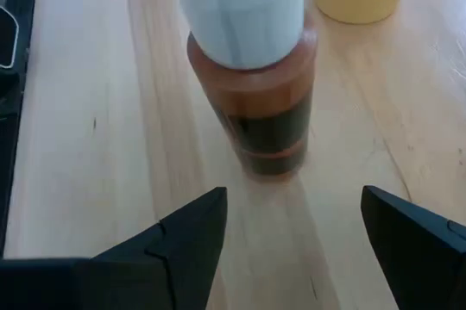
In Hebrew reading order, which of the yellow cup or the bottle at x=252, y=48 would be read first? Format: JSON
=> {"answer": "the yellow cup"}
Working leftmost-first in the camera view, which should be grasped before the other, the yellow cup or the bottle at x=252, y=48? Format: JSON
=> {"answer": "the bottle"}
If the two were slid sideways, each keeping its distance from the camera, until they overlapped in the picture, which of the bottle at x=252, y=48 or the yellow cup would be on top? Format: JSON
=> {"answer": "the bottle"}
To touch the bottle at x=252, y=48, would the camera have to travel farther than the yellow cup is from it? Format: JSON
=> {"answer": "no"}
